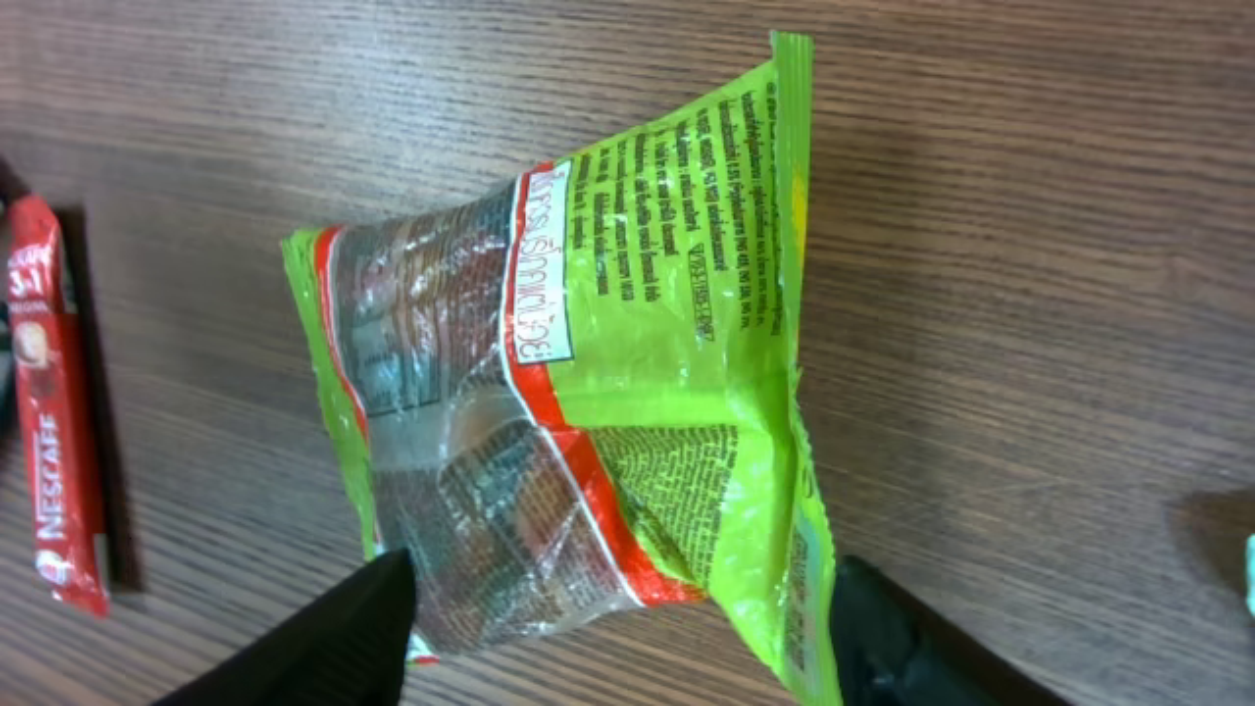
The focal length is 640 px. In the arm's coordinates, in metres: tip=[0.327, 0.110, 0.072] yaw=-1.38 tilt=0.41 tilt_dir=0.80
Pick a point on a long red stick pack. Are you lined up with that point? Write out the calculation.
Long red stick pack: pixel (53, 404)
Going straight down, the gripper lands at: (683, 473)
Gap right in the image ≈ -0.235 m
Gap up in the image ≈ 0.003 m
Image right, in the arm's axes = (cos(yaw), sin(yaw)) = (cos(-1.38), sin(-1.38)) = (0.190, -0.982)
Image up, in the arm's axes = (-sin(yaw), cos(yaw)) = (0.982, 0.190)
Move = gap right × image right + gap up × image up = -0.235 × (0.190, -0.982) + 0.003 × (0.982, 0.190) = (-0.042, 0.231) m
Goal = tip + move = (0.327, 0.110) + (-0.042, 0.231) = (0.285, 0.341) m
Distance to move = √((-0.042)² + 0.231²) = 0.235 m
Lined up (within 0.02 m)? 0.235 ≥ 0.02, so no
